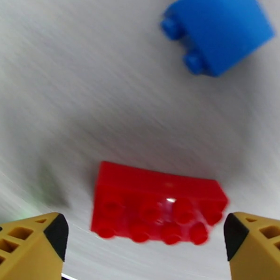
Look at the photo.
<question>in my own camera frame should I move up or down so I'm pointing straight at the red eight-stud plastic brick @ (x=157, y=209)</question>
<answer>up</answer>
